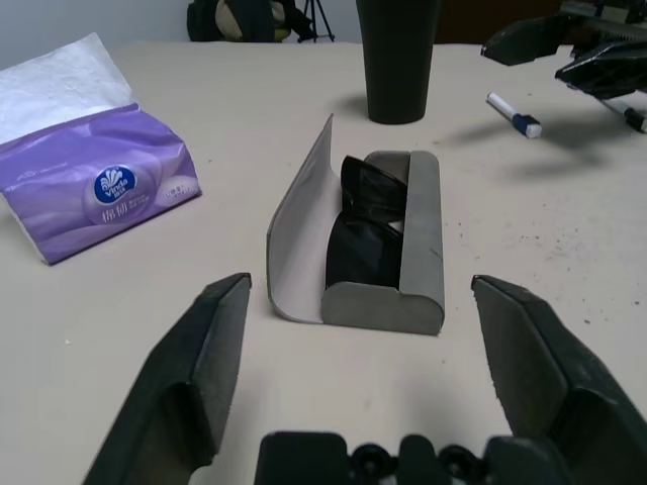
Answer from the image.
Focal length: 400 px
The distance from the camera to the spot at pixel 319,344 is nineteen centimetres.
The distance from the camera to the spot at pixel 164,232 is twenty-eight centimetres.
The distance from the camera to the spot at pixel 608,379 is seven centimetres.
The distance from the camera to the spot at pixel 92,146 is twenty-seven centimetres.
The distance from the camera to the spot at pixel 566,173 is twenty-nine centimetres.
